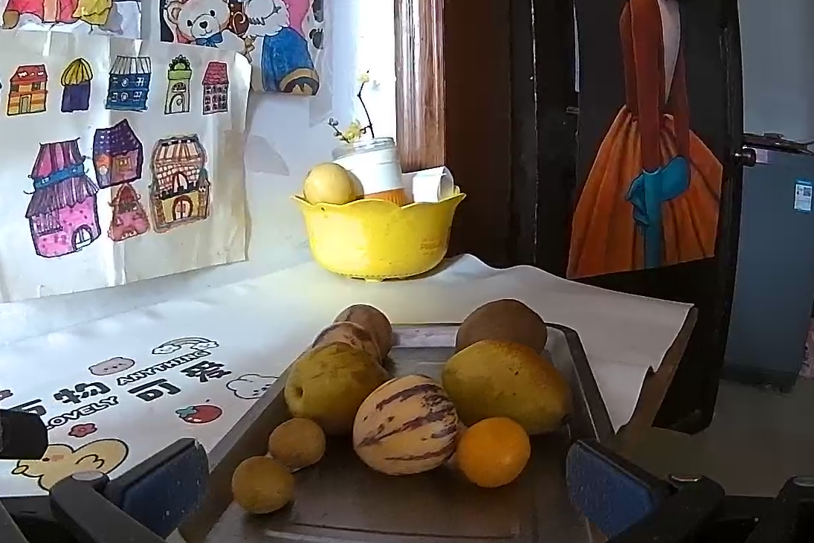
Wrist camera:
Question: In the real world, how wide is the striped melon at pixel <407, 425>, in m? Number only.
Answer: 0.051

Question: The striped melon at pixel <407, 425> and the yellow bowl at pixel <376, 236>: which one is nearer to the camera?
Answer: striped melon

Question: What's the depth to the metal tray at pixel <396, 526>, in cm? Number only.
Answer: 23.1

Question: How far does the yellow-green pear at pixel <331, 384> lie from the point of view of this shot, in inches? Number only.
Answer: 11.3

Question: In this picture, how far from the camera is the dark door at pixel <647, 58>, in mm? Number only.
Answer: 980

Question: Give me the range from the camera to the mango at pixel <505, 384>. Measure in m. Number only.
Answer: 0.273

